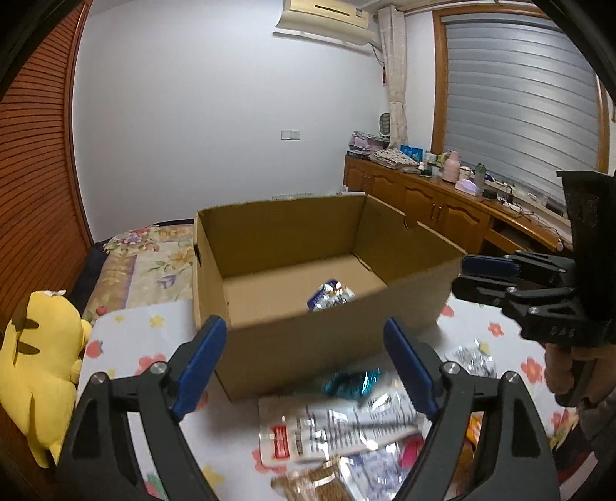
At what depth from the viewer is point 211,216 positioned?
1.073 ft

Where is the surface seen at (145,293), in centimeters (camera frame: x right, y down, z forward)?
(-54.8, 12.6, 66.8)

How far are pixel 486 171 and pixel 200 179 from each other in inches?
89.13

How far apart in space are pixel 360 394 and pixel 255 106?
2012 millimetres

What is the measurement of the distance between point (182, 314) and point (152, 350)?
0.074 m

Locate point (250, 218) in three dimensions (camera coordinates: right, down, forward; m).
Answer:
(-0.085, -0.058, 0.354)

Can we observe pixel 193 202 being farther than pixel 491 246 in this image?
Yes

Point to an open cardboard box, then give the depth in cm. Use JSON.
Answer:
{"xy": [293, 339], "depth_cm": 17.4}

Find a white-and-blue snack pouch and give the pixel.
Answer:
(331, 296)

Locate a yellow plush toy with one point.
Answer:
(35, 370)

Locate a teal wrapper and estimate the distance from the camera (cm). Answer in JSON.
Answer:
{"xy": [350, 384], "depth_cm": 21.1}

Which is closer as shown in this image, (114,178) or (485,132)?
(485,132)

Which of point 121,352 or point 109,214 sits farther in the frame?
point 109,214

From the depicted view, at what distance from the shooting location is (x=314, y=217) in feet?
1.308

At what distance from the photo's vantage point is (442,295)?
0.862 ft

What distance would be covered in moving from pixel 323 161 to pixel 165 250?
5.515 ft

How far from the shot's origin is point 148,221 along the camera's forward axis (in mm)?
1691

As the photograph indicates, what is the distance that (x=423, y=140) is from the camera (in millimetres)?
1696

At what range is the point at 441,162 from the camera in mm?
1452

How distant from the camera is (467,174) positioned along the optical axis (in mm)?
1269

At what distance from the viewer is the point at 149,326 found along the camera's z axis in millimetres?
274
